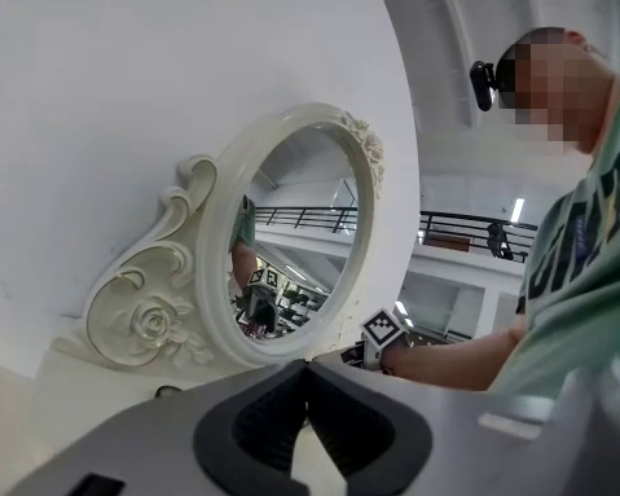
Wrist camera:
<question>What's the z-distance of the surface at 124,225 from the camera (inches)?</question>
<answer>8.0 in</answer>
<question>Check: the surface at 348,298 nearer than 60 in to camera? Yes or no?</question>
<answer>yes</answer>
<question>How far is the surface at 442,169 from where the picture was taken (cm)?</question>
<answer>413.5 cm</answer>
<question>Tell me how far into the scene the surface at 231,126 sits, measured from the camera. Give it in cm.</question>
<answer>28.8 cm</answer>
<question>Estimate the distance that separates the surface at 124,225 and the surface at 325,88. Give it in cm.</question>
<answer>51.5 cm</answer>
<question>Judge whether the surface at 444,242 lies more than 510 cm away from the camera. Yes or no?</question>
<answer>no</answer>
